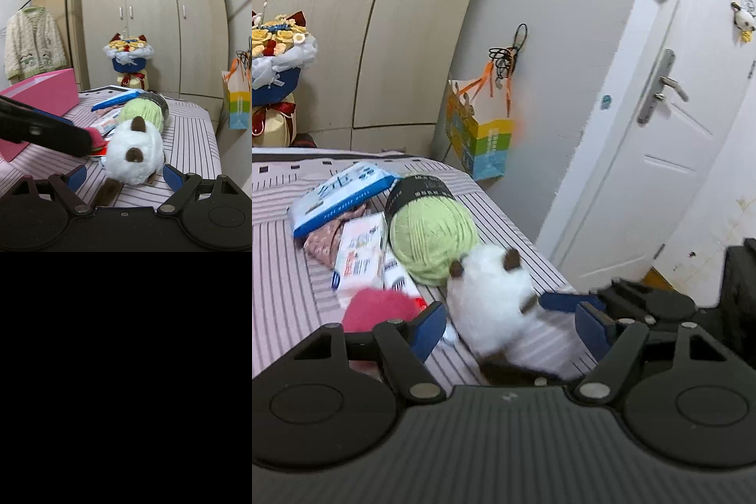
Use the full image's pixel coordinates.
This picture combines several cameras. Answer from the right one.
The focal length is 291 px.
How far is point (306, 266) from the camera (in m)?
0.227
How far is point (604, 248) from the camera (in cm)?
100.7
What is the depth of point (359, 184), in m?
0.254
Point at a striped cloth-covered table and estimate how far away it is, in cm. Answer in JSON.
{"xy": [272, 279], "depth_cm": 19.7}
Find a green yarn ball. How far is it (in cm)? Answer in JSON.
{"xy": [431, 240], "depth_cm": 23.5}
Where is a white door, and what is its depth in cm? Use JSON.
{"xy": [660, 136], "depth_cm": 73.7}
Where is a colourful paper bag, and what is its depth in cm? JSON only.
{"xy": [481, 144], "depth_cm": 70.5}
